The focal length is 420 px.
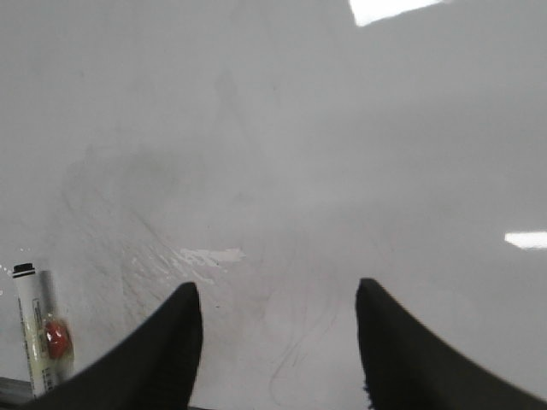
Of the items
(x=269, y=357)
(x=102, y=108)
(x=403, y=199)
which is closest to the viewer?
(x=403, y=199)

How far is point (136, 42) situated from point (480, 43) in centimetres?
23.7

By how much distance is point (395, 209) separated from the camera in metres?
0.240

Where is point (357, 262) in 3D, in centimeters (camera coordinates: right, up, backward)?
(4.8, -4.0, -25.0)

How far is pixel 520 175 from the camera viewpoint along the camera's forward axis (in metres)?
0.214

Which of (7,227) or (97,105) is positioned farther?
(7,227)

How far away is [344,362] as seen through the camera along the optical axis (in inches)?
9.96

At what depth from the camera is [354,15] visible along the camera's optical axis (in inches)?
9.80

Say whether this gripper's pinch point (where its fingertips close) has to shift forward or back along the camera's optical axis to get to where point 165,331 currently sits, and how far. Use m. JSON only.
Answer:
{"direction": "back", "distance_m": 0.031}

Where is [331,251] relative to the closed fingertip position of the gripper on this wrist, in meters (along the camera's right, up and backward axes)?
(0.033, -0.002, -0.139)

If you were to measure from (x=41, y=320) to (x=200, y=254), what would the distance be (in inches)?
6.38

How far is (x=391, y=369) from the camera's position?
85 millimetres

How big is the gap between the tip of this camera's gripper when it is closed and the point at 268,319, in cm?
16.5

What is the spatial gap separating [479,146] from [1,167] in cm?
39.5

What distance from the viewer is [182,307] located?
0.097 metres

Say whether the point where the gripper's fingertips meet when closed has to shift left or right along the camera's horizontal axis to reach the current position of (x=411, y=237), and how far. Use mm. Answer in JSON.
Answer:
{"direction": "right", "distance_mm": 75}

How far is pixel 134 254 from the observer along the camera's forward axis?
0.322 meters

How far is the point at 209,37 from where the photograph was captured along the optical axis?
29.1 cm

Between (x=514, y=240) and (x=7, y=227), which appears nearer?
(x=514, y=240)

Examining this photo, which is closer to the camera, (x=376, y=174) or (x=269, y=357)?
(x=376, y=174)

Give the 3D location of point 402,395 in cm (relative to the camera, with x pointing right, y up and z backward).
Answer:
(2.3, -3.7, -7.8)

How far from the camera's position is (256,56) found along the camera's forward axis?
0.906ft

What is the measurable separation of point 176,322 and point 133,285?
0.825 feet

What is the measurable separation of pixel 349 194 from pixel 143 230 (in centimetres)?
16.3

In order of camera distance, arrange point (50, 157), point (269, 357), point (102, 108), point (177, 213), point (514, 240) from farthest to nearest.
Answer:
1. point (50, 157)
2. point (102, 108)
3. point (177, 213)
4. point (269, 357)
5. point (514, 240)

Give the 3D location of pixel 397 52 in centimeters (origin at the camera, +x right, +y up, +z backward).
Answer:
(6.8, 8.1, -23.9)

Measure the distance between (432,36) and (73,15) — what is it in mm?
283
